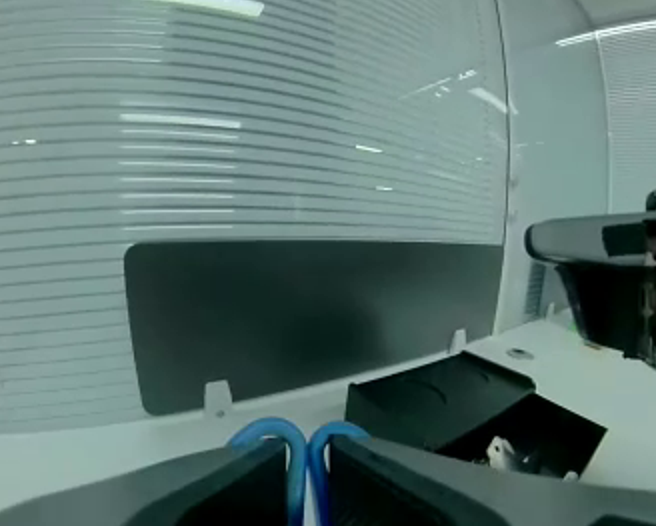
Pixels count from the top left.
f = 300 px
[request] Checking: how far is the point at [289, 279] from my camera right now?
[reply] Around 42.6 cm.
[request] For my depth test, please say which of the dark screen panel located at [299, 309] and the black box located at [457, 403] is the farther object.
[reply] That's the dark screen panel.
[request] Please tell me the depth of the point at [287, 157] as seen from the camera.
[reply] I'd estimate 43.7 cm.
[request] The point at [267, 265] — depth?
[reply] Roughly 40.6 cm.
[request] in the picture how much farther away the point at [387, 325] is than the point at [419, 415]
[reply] Around 21.7 cm, I think.
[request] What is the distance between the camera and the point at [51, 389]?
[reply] 28.6 cm or so.
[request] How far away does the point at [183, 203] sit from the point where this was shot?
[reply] Around 36.6 cm.
